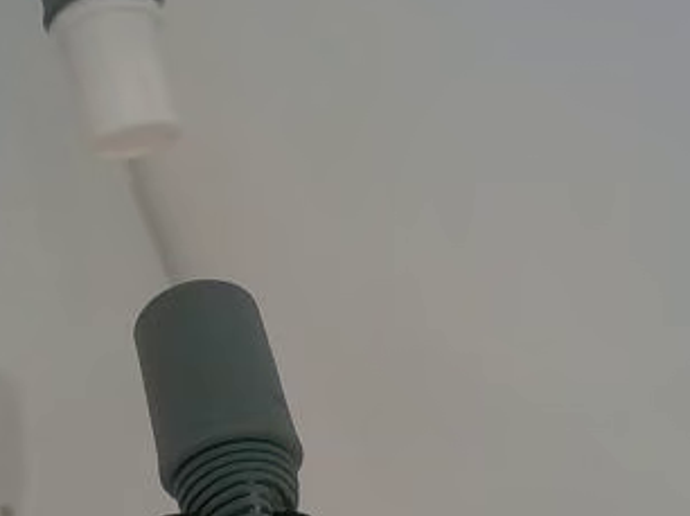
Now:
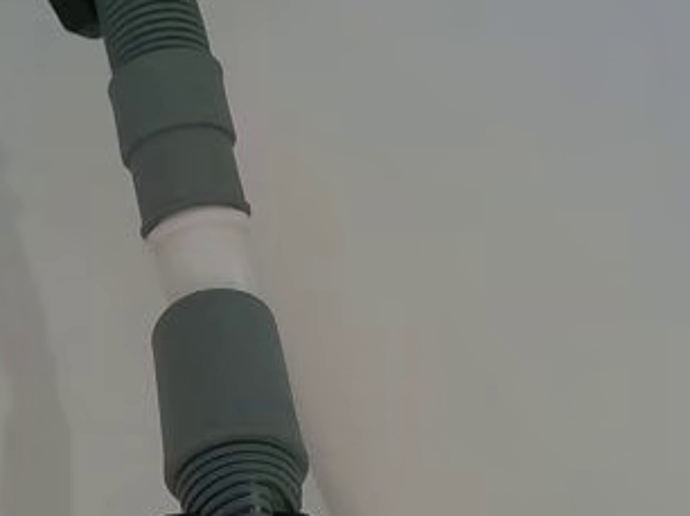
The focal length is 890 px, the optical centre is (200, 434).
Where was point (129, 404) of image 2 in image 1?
out of view
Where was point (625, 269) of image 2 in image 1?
[505, 137]
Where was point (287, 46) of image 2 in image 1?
out of view
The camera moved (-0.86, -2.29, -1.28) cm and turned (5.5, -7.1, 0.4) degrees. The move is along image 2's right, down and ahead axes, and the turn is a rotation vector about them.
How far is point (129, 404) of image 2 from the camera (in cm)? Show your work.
In image 1: out of view, so can't triangulate
Depth: about 34.9 cm
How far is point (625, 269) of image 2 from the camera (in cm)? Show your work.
In image 1: (505, 137)
Lens distortion: small
Without the rotation = (505, 137) rotated by (-5.5, 7.1, -0.4) degrees = (622, 214)
Shift in y = 214 - 269 = -55 px
Pixels from centre = 214 - 434 = -220 px
Depth = (focal length * move down - pixels from centre * move ahead) / shift = (890 * (-2.29) - (-220) * (-1.28)) / (-55) = (-2038.1 - 281.6) / (-55) = -2319.7 / (-55) = 42.2 cm
